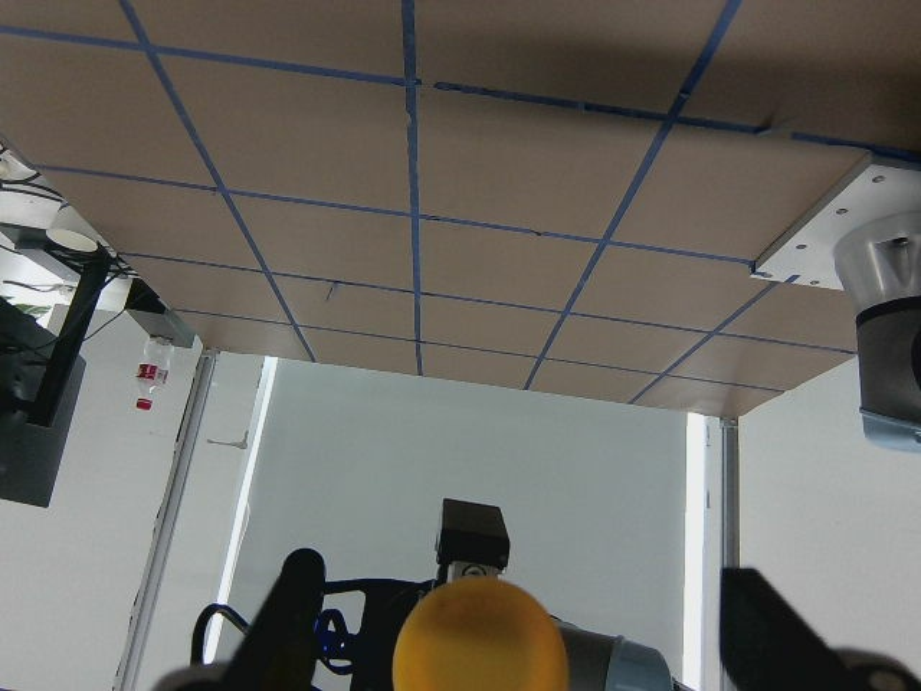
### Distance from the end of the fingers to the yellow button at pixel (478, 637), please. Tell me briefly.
The yellow button at pixel (478, 637) lies roughly 0.5in from the fingertips.

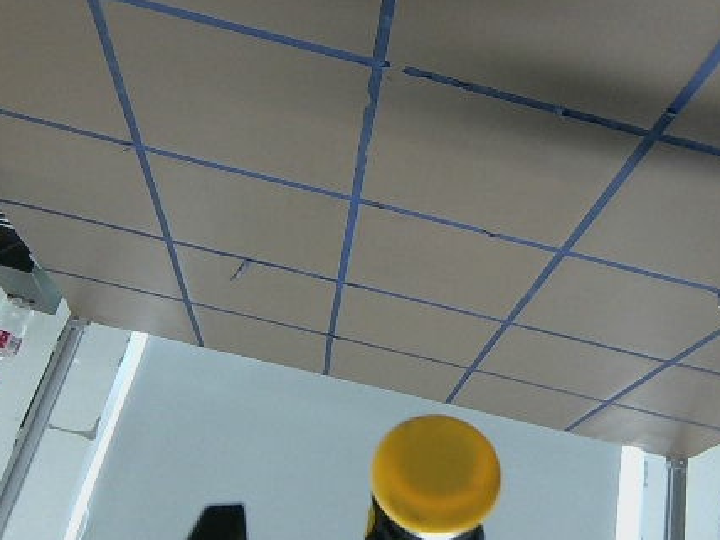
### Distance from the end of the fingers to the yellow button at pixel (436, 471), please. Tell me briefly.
The yellow button at pixel (436, 471) lies roughly 5.3in from the fingertips.

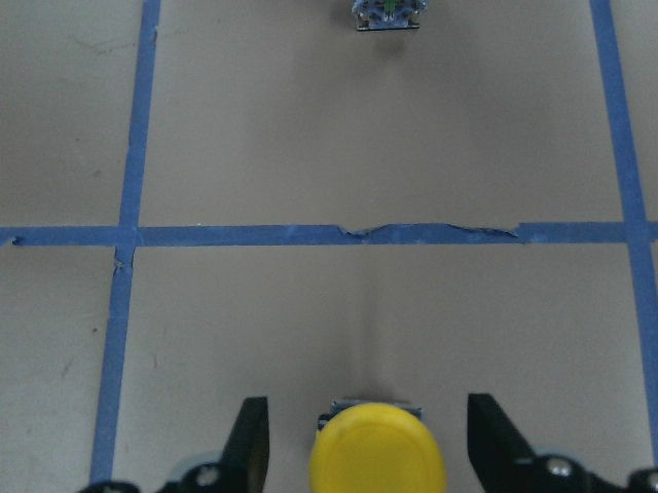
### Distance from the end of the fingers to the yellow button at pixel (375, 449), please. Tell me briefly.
The yellow button at pixel (375, 449) lies roughly 1.2in from the fingertips.

